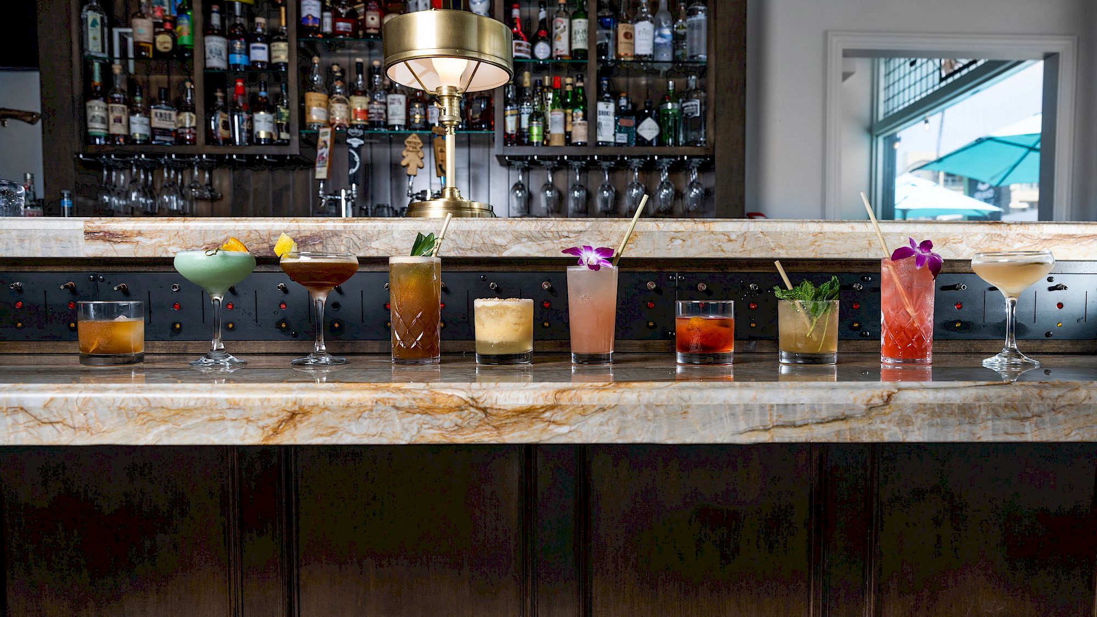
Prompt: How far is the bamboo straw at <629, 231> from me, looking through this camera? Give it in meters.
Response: 1.044 m

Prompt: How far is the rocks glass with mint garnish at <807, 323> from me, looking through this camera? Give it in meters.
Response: 1.040 m

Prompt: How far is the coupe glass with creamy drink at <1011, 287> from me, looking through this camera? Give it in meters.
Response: 1.041 m

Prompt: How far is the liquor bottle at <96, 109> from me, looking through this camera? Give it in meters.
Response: 2.578 m

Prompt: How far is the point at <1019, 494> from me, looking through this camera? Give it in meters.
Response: 0.993 m

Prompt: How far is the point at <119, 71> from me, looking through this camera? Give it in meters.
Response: 2.653 m

